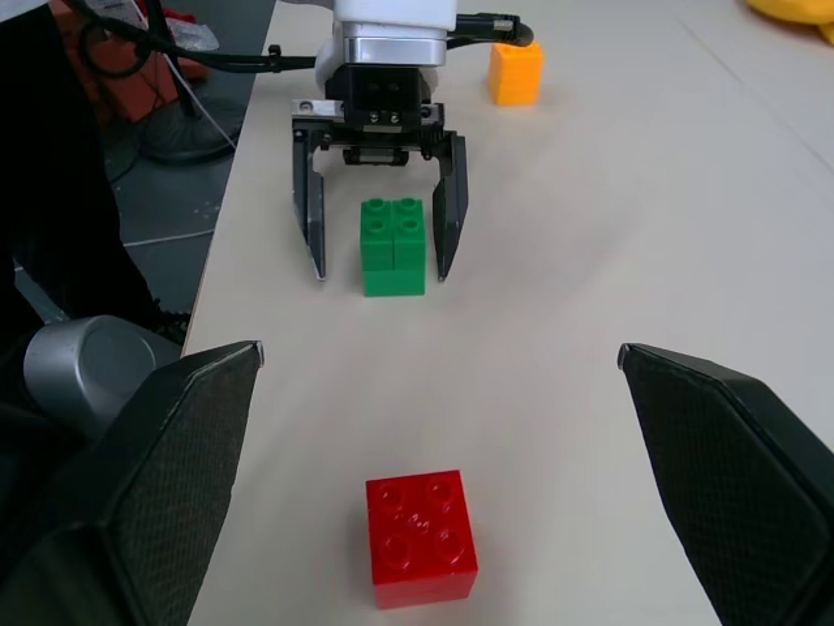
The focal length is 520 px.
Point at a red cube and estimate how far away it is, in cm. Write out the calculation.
Position in the image: (420, 537)
Edges: (368, 546), (472, 533)
Span in pixels = √((472 − 368)² + (546 − 533)²) = 105 px
Real span ≈ 3.0 cm
Depth = focal length × real span ÷ span in pixels = 520 × 3.0 ÷ 105 = 14.9 cm
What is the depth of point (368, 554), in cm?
17.8
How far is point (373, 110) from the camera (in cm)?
24.3
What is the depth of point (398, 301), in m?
0.256
